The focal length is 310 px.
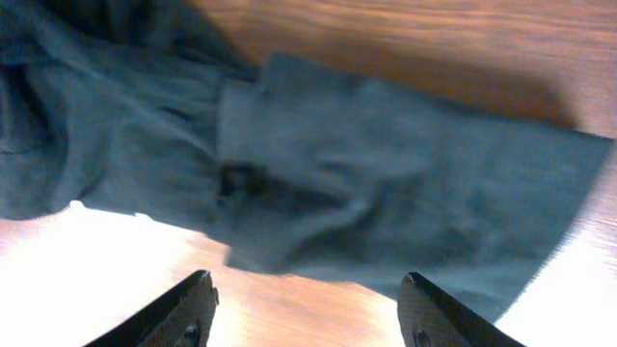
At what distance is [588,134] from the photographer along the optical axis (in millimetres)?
159

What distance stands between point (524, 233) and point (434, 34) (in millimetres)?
128

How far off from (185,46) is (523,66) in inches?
8.24

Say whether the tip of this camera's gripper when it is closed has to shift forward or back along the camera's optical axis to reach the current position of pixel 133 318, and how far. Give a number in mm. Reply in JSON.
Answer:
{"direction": "back", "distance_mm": 31}

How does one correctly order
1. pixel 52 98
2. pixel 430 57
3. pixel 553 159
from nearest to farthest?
pixel 553 159, pixel 430 57, pixel 52 98

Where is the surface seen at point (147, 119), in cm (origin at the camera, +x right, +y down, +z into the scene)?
(-11.3, -3.8, 22.1)

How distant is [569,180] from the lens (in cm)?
16.5

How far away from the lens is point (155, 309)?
0.067m

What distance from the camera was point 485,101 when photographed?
18.4 centimetres

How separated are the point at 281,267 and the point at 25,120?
0.208 metres

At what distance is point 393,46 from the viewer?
0.619ft

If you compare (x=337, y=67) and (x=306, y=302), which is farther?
(x=306, y=302)

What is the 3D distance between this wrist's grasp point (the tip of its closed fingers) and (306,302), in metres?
0.177

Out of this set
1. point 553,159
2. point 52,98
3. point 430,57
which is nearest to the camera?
point 553,159

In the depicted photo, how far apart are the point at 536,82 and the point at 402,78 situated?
0.240 ft

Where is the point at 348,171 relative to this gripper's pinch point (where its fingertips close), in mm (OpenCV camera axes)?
(26, -36, 97)

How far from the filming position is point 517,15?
0.555 feet

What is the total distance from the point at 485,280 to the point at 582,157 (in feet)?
0.288

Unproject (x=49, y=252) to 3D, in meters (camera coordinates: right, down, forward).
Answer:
(-0.265, 0.082, 0.320)

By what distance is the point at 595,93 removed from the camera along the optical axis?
17.0cm

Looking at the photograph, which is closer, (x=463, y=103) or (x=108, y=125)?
(x=463, y=103)

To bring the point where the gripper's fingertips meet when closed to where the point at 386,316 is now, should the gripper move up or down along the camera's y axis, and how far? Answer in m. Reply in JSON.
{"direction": "down", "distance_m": 0.077}

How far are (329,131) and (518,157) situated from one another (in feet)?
0.339

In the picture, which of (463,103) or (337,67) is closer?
(463,103)

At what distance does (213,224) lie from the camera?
227mm

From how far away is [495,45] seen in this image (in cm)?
17.5

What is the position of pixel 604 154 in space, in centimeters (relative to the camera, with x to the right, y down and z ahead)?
(15.3, -0.9, 15.8)
